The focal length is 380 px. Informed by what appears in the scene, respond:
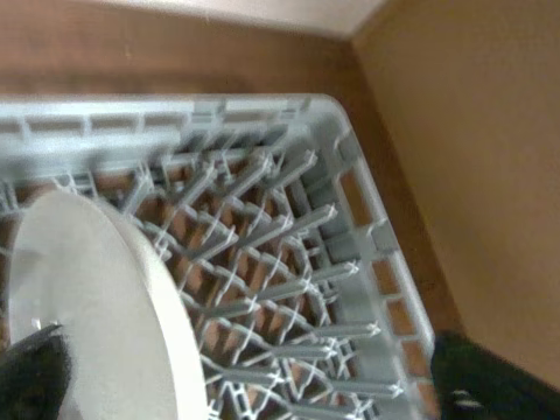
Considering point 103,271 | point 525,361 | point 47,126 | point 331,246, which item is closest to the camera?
point 103,271

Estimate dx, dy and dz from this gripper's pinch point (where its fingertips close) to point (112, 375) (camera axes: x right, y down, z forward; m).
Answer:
(-0.083, 0.056, 0.104)

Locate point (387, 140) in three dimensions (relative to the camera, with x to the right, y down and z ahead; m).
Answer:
(0.166, -0.108, 0.608)

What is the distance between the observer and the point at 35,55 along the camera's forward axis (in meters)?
0.341

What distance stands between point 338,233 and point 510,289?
0.867 feet

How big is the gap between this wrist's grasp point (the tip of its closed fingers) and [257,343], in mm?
276

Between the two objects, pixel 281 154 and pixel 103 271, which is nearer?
pixel 103 271

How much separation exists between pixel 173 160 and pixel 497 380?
334mm

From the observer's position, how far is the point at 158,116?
0.949 feet

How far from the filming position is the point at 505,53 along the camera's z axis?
489 mm

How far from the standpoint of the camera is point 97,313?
20.3cm

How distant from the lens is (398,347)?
385 mm

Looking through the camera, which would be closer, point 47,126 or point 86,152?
point 47,126

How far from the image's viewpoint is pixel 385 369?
392 millimetres

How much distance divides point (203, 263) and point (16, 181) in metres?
0.170

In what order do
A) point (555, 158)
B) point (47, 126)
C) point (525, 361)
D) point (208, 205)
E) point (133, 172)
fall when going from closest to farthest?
point (47, 126) → point (133, 172) → point (208, 205) → point (555, 158) → point (525, 361)

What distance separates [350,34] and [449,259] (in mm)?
394

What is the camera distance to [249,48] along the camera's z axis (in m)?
0.506

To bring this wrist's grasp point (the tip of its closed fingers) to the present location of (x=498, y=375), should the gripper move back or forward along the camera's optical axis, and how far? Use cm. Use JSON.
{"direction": "back", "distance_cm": 2.0}

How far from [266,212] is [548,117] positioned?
34.8 cm

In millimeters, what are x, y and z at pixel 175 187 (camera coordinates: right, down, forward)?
(-102, -22, 360)

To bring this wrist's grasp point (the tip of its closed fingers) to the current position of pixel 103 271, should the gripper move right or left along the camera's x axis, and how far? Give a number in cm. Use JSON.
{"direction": "left", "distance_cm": 8.1}

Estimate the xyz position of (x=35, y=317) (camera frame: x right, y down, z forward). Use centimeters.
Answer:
(-16.6, 7.3, 24.2)

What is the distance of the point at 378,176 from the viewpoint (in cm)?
56.4

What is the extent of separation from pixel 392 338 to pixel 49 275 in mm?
314

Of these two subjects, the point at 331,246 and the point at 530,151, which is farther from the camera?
the point at 530,151

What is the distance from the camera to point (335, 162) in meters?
0.411
